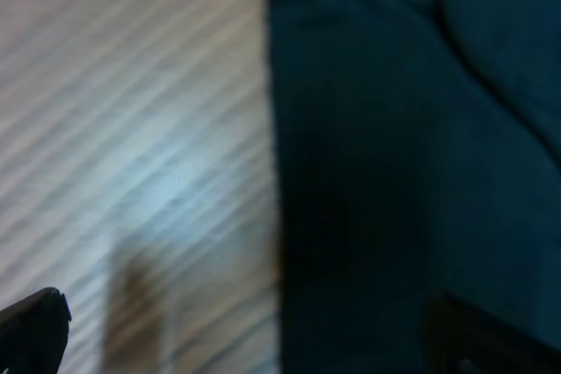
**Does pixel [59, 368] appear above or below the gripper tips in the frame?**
Below

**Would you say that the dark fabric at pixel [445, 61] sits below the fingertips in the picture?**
No

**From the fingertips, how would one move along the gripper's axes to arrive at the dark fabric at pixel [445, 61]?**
Right: 7.4 centimeters, up: 5.1 centimeters and forward: 7.1 centimeters

